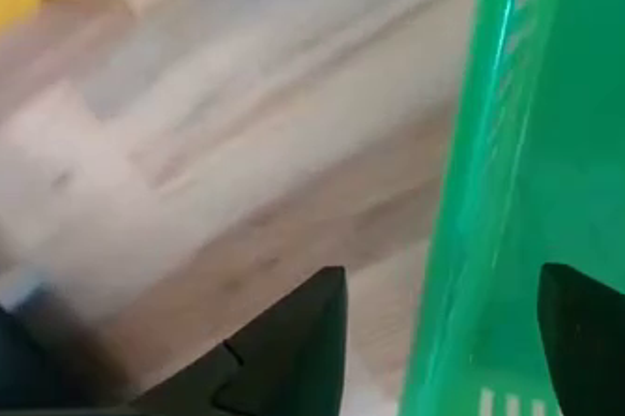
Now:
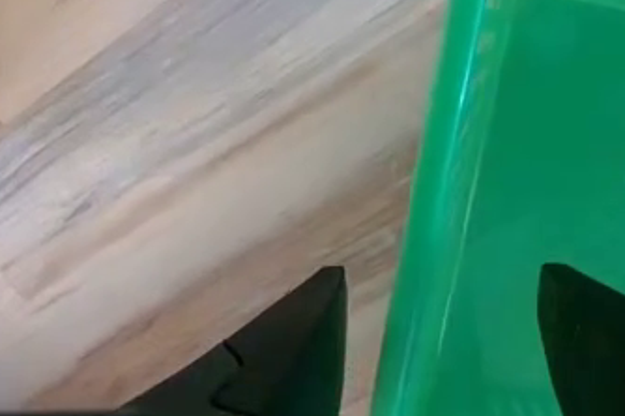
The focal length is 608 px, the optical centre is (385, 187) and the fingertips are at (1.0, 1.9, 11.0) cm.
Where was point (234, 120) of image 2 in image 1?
[359, 15]
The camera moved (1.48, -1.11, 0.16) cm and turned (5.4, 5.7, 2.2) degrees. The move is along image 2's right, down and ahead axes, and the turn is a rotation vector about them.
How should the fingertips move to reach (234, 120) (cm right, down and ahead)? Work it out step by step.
In image 1: (359, 15)
Lens distortion: small
With the camera's turn undone = (359, 15) rotated by (-5.4, -5.7, -2.2) degrees = (294, 76)
Disparity in x = 294 - 234 = 60 px
Pixels from centre = 294 - 385 = -91 px
Depth = (focal length * move right - pixels from centre * move ahead) / disparity = (608 * 1.48 - (-91) * 0.16) / 60 = (899.84 - (-14.56)) / 60 = 914.4 / 60 = 15.2 cm
Right of the camera = (x - centre x) * depth / focal length = (234 - 385) * 15.2 / 608 = -3.8 cm
Down from the camera = (y - centre y) * depth / focal length = (120 - 187) * 15.2 / 608 = -1.7 cm
From the fingertips = (right, down, depth) - fingertips = (-3.8, -1.7, 15.2) - (1.0, 1.9, 11.0) = (-4.8, -3.6, 4.2) cm
If I closed now, would that point be between the fingertips? no
